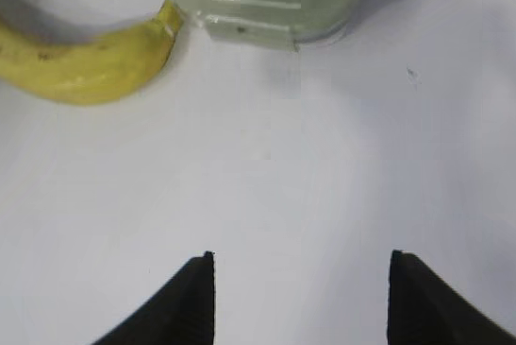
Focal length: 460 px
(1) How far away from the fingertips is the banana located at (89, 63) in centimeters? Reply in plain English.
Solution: Measured from the fingertips, the banana located at (89, 63) is 21.2 cm away.
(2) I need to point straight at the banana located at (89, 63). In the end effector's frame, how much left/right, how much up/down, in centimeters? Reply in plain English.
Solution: In gripper coordinates, pointing the fingers straight at the banana located at (89, 63) calls for a shift of 11.6 cm to the left and 2.7 cm up.
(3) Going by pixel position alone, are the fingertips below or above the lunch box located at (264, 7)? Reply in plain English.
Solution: The fingertips appear below the lunch box located at (264, 7) in the camera image.
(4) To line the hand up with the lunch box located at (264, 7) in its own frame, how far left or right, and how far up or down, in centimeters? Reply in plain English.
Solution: To center the lunch box located at (264, 7) on the tool axis, the gripper moves 1.4 cm to the left and 6.0 cm up.
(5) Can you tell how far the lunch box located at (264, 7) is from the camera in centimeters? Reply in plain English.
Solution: Relative to the camera, the lunch box located at (264, 7) sits at a depth of 22.6 cm.
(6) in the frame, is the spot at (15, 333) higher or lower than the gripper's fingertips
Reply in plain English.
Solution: The spot at (15, 333) is lower in the frame.
